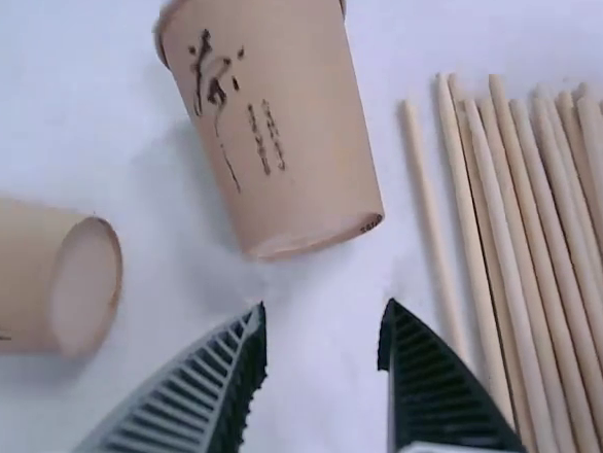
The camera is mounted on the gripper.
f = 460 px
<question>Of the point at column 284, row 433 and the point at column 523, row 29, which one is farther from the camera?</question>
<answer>The point at column 523, row 29.</answer>
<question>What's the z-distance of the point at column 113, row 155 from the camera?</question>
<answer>Roughly 23.0 centimetres.</answer>
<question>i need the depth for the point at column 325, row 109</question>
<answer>Roughly 15.7 centimetres.</answer>
